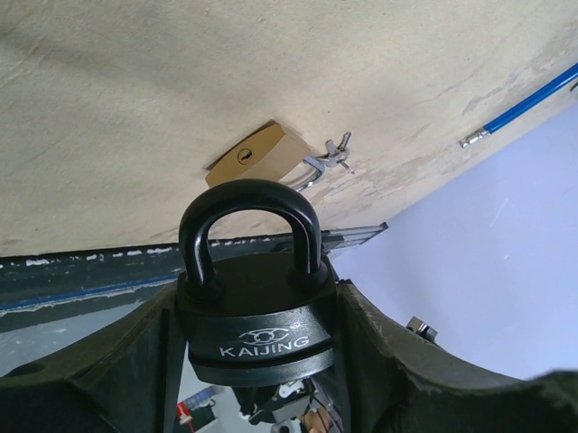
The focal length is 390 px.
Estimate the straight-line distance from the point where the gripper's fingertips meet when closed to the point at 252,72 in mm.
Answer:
97

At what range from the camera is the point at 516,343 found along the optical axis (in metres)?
0.697

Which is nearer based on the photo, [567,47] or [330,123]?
[330,123]

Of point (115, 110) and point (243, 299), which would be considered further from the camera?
point (115, 110)

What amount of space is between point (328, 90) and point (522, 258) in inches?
24.86

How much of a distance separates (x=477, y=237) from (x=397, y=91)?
557 mm

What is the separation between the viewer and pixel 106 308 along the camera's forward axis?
0.363m

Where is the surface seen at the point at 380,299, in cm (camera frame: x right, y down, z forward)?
(19.5, 17.9, 83.0)

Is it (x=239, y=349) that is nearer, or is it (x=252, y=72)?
(x=239, y=349)

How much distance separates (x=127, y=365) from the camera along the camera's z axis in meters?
0.086

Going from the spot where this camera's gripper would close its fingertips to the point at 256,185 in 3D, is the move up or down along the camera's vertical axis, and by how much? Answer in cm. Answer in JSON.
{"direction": "up", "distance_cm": 3.5}

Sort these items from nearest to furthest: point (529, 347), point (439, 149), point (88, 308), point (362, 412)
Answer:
1. point (362, 412)
2. point (88, 308)
3. point (439, 149)
4. point (529, 347)

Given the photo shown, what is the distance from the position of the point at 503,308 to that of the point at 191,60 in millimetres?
741

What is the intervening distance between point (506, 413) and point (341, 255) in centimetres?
83.5

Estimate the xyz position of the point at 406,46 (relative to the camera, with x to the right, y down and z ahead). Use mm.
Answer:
(67, -97, 222)

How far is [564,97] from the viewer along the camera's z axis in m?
0.551

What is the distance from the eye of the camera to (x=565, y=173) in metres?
0.662

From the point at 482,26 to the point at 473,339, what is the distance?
0.645 m

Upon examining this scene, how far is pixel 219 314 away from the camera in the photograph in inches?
4.78

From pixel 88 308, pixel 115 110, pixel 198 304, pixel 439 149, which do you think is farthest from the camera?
pixel 439 149

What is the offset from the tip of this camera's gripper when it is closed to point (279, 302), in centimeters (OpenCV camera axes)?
(0.7, 0.2, -2.1)

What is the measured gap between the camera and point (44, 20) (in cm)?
11.1

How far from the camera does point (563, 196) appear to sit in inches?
26.13

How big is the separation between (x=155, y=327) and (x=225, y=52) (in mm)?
111

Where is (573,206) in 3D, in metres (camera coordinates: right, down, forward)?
(0.479, -0.017, 0.657)

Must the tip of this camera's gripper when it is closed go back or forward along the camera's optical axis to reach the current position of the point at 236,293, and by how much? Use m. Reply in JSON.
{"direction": "back", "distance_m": 0.018}

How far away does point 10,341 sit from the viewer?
1.061ft
